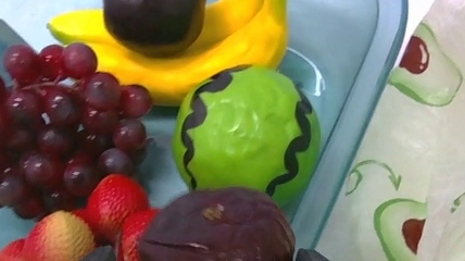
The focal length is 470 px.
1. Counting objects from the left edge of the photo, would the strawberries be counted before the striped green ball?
Yes.
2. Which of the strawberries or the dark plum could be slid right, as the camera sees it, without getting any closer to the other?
The dark plum.
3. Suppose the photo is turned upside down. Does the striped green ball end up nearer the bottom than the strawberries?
Yes.
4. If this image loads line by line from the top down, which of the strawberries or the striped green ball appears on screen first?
The striped green ball.
